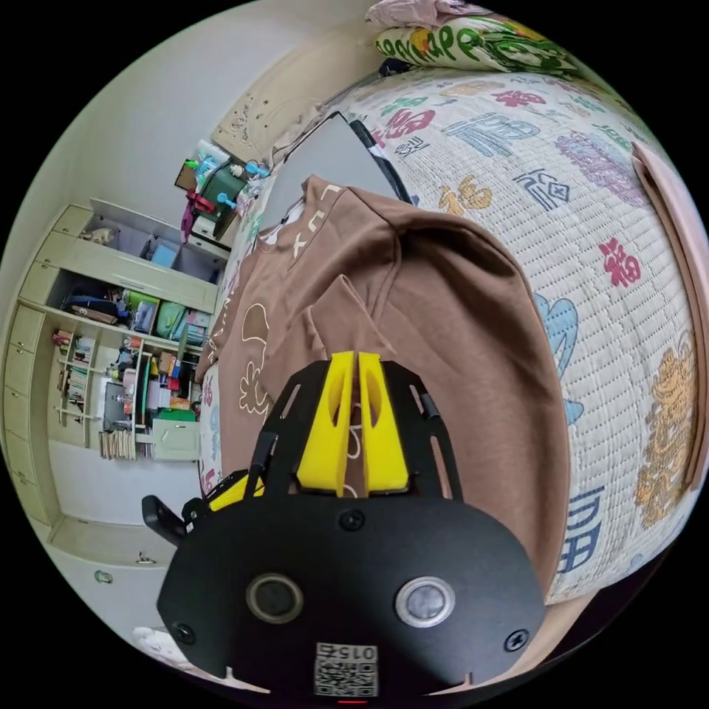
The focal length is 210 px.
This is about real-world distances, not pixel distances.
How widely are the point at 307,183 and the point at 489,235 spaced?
0.528 meters

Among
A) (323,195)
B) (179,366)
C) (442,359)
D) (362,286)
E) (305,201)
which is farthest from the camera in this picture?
(179,366)

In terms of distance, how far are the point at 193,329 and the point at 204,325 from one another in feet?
0.624

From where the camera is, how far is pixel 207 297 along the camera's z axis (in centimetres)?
266.6

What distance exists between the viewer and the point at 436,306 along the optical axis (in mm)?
215

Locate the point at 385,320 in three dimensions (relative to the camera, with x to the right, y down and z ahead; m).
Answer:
(0.043, -0.047, 0.253)

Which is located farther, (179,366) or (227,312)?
(179,366)

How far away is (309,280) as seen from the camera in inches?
14.03

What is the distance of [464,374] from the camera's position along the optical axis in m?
0.187

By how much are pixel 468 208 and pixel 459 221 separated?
101mm

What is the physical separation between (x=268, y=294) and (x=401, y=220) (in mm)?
389

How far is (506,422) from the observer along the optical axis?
0.512ft

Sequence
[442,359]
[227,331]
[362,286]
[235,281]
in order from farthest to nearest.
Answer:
[235,281], [227,331], [362,286], [442,359]

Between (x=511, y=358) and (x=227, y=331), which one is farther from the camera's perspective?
(x=227, y=331)

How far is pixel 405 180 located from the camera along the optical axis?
29.5cm

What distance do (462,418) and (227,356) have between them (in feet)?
2.245

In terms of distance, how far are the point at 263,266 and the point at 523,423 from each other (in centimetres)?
69.4

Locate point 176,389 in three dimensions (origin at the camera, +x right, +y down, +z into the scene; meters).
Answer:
(-2.546, 0.459, 2.386)

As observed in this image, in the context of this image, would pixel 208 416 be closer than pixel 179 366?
Yes

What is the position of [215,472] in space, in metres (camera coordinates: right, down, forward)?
(-0.518, 0.434, 0.622)

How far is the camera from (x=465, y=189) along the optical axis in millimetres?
225

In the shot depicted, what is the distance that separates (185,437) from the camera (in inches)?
80.98

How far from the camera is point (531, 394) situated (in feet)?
0.478
